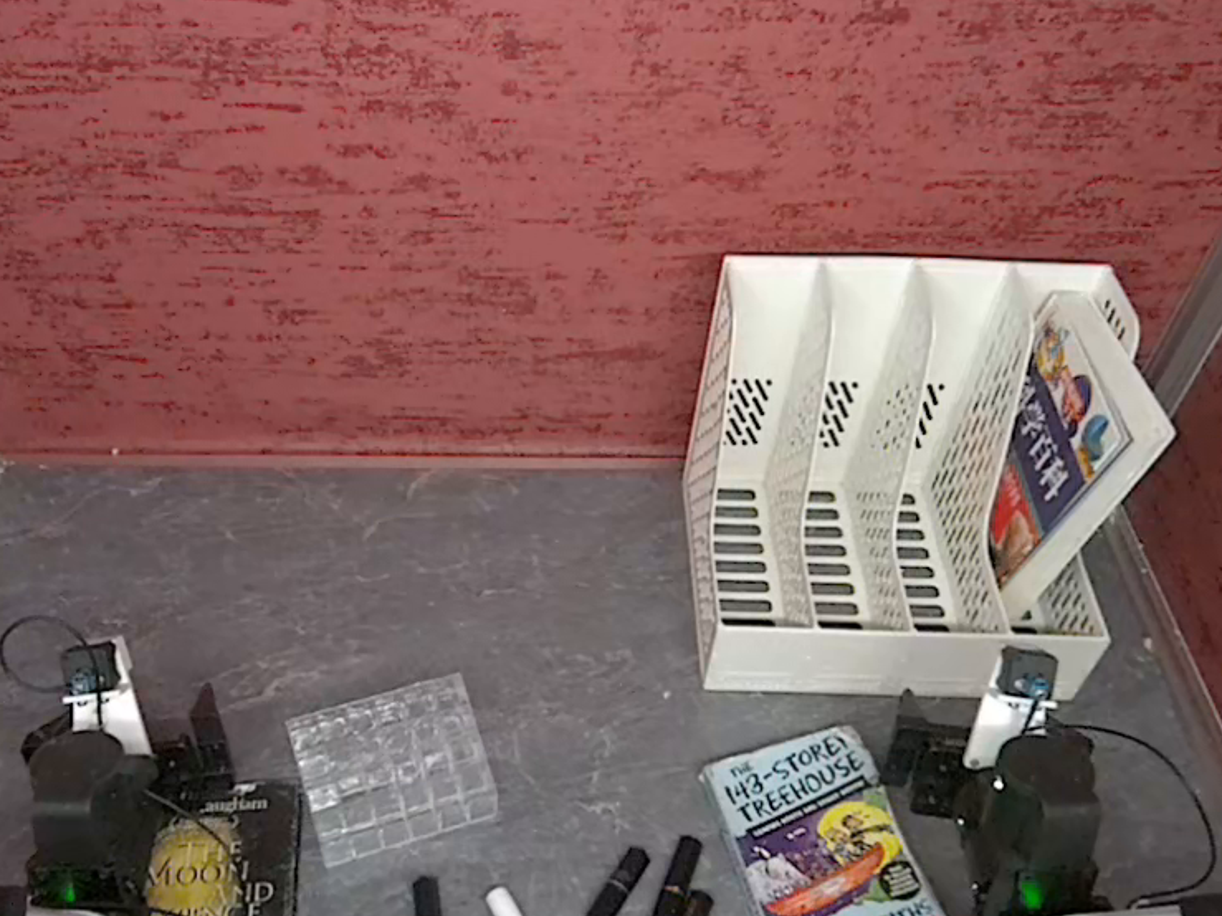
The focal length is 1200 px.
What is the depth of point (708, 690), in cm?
105.5
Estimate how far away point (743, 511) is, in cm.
120.0
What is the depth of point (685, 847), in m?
0.956
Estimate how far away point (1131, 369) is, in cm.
97.0
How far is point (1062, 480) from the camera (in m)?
0.982
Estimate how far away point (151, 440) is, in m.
1.258
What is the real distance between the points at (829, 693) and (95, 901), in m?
0.640
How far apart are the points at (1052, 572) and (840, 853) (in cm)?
32.5
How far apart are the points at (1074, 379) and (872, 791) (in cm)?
37.7
